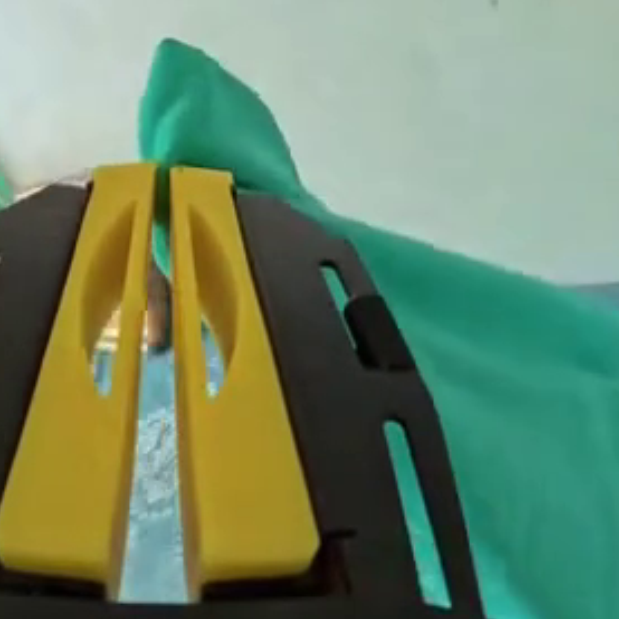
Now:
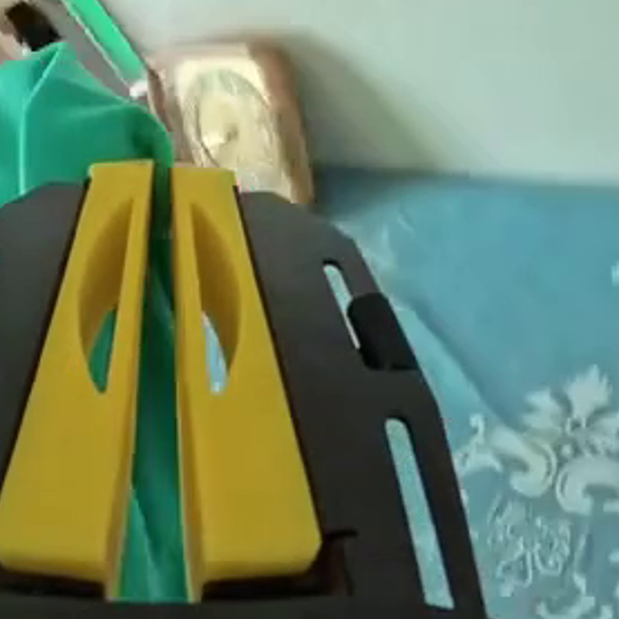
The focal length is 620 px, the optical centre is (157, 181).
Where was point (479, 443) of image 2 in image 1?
hidden
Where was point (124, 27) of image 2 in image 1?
out of view
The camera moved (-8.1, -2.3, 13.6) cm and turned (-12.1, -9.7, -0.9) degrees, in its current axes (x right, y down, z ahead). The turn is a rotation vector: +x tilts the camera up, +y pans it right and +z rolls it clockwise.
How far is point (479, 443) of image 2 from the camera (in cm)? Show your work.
Same point in image 1: hidden, so can't triangulate
Depth ≈ 79.4 cm
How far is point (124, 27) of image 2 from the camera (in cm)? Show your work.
Same point in image 1: out of view, so can't triangulate
Depth ≈ 171.8 cm
